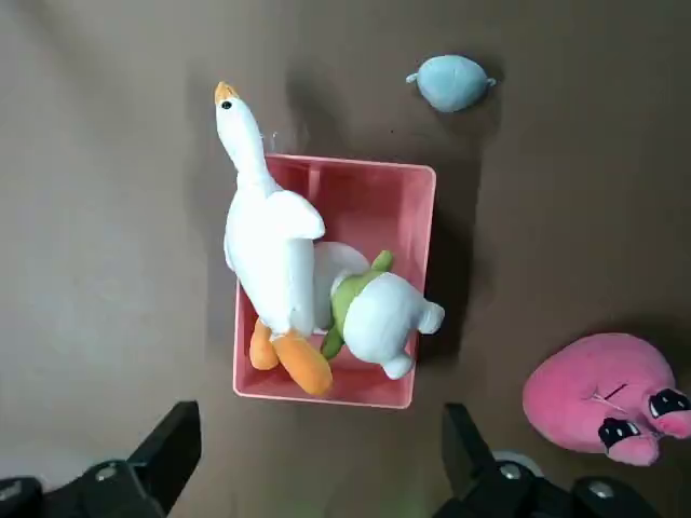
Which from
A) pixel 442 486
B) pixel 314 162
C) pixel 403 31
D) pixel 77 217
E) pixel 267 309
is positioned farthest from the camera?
pixel 442 486

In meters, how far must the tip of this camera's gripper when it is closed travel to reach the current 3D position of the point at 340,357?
0.50

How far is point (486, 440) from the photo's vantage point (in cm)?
66.7

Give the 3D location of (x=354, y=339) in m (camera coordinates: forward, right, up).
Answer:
(0.488, 0.009, -0.092)

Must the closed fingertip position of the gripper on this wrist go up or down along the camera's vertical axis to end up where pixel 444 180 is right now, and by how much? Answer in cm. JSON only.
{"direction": "up", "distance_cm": 17.3}

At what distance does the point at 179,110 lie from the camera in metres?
0.61

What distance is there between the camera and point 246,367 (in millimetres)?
579

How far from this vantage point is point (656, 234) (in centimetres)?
62.0

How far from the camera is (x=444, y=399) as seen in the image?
66.0 cm

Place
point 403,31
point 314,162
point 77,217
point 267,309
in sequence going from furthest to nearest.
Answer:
point 77,217, point 403,31, point 314,162, point 267,309

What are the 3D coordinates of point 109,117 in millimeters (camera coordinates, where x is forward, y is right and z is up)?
(611, -350, 212)

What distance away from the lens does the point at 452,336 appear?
25.44 inches

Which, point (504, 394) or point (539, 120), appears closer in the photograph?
point (539, 120)

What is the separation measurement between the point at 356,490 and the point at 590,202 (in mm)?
582

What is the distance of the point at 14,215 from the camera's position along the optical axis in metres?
0.63

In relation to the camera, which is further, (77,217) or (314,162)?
(77,217)

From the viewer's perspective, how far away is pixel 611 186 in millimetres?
612

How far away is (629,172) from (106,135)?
774 mm

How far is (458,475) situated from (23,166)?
750 mm

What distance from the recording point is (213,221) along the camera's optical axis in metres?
0.63

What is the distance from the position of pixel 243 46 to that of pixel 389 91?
21.8 cm

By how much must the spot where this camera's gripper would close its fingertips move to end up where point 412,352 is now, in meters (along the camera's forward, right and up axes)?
(0.408, 0.098, -0.069)

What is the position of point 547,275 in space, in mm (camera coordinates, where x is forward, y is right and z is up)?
(631, 305, -23)

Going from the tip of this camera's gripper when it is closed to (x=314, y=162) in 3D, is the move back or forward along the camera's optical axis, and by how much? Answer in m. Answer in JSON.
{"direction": "forward", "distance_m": 0.378}

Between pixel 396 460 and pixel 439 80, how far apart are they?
0.58 m

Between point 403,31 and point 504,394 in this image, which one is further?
point 504,394

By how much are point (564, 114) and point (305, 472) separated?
68.1 cm
